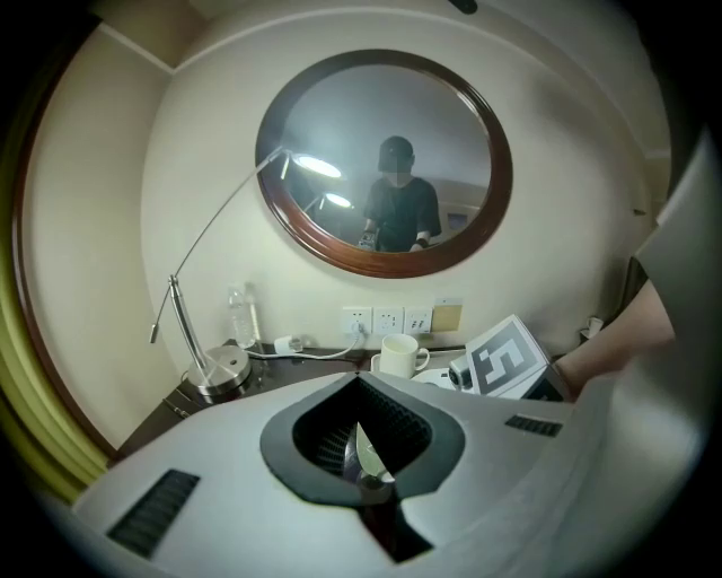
Prompt: distance from the spot at <480, 298> to the spot at <474, 353>?
(1) 76.2 centimetres
(2) 46.8 centimetres
Response: (2) 46.8 centimetres

Prompt: the depth at the spot at <227, 311>?
(1) 245.3 centimetres
(2) 53.2 centimetres
(3) 114.2 centimetres
(4) 526.8 centimetres
Response: (2) 53.2 centimetres

Prompt: How far from the camera would you say the spot at <480, 298> is?
(1) 49.6 centimetres
(2) 16.6 centimetres
(3) 34.4 centimetres
(4) 23.9 centimetres
Response: (1) 49.6 centimetres

Prompt: What is the true 3D distance from the spot at <441, 307> to the spot at <370, 152>?
(1) 50.5 centimetres
(2) 17.3 centimetres
(3) 35.4 centimetres
(4) 24.7 centimetres
Response: (1) 50.5 centimetres

